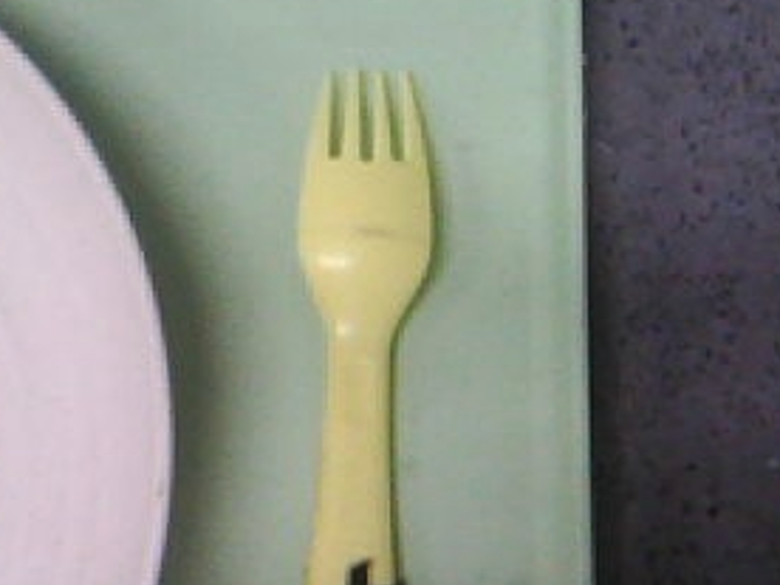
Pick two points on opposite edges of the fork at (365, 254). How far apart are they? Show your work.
Physical span ≈ 9.9 cm
Endpoints: (365, 74), (365, 580)
Span in the image = 580 − 74 = 506 px
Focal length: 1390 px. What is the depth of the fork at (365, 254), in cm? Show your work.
Distance from the camera = focal length × physical span ÷ span in the image = 1390 × 9.9 ÷ 506 = 27.2 cm
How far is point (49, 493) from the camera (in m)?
0.255
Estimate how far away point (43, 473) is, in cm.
25.6
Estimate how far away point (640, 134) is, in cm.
27.3
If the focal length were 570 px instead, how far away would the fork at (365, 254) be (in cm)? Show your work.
Distance from the camera = focal length × physical span ÷ span in the image = 570 × 9.9 ÷ 506 = 11.2 cm
